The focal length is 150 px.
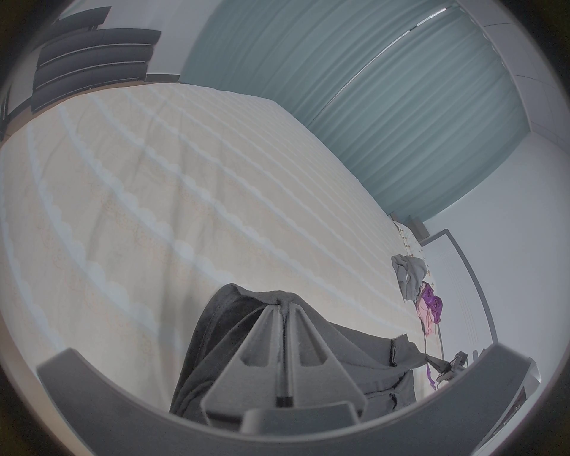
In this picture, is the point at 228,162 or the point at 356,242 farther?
the point at 356,242

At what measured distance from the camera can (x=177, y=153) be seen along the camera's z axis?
0.194 meters

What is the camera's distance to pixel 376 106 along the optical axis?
3.221 ft

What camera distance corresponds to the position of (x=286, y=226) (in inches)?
10.52

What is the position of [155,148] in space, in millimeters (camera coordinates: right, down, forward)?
(-191, -118, 171)

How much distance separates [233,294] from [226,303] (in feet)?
0.035

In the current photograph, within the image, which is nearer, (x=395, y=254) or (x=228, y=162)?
(x=228, y=162)

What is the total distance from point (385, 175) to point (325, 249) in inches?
58.75

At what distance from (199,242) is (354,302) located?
0.295 m

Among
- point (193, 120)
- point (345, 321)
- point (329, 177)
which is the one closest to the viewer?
point (345, 321)

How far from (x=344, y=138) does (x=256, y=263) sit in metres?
1.488

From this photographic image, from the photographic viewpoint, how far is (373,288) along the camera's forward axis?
35.8 centimetres

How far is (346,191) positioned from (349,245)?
356mm

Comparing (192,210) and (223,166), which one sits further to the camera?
(223,166)

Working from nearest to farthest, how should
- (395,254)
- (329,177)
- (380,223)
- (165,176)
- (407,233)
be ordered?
(165,176) < (329,177) < (395,254) < (380,223) < (407,233)

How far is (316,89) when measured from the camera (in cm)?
103.8

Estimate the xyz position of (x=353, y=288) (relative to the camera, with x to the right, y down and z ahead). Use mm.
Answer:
(147, 128, 300)

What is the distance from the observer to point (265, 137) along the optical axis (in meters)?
0.425

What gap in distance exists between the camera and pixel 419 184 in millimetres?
1250

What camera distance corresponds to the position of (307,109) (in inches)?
45.98

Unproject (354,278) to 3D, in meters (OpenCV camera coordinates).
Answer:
(0.159, 0.114, 0.322)

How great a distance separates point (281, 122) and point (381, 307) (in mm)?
859

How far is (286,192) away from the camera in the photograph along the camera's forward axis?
0.326 metres
